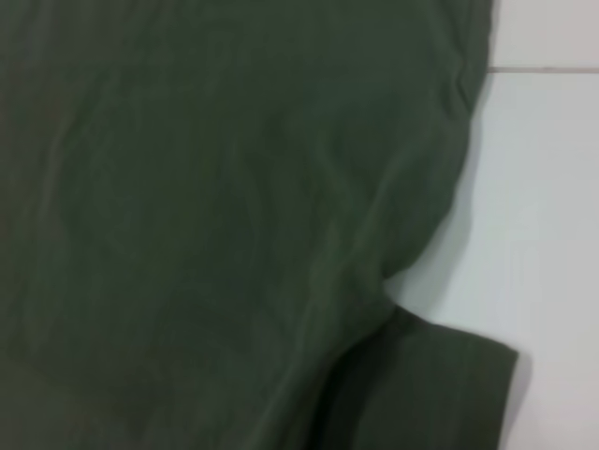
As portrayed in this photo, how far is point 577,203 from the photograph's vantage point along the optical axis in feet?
0.853

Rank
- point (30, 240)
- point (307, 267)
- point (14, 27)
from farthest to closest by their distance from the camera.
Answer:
point (14, 27) → point (30, 240) → point (307, 267)

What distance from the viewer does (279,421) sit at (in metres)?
0.237

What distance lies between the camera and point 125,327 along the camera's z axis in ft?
0.934

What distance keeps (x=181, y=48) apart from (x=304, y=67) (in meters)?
0.097

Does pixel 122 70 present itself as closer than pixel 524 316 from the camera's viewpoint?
No

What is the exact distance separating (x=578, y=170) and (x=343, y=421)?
0.521ft

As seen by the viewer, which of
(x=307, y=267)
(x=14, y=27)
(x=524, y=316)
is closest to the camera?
(x=524, y=316)

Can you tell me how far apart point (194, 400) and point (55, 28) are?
33.3 cm

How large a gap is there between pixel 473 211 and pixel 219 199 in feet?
0.442

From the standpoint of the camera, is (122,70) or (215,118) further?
(122,70)

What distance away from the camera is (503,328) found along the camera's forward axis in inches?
9.40

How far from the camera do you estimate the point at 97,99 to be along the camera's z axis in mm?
386

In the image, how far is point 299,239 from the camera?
0.286m

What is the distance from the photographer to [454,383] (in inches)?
9.05

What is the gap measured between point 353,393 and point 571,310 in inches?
3.78

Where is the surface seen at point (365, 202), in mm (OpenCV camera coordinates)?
(31, -12, 287)

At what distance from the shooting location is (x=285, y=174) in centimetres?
31.1

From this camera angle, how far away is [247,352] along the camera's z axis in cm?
26.0

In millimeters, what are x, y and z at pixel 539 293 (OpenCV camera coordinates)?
(100, 29, 243)

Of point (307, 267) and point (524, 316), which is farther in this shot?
point (307, 267)

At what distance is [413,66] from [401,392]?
189mm

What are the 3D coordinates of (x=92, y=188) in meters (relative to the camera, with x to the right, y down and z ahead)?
(-0.128, -0.022, 0.343)
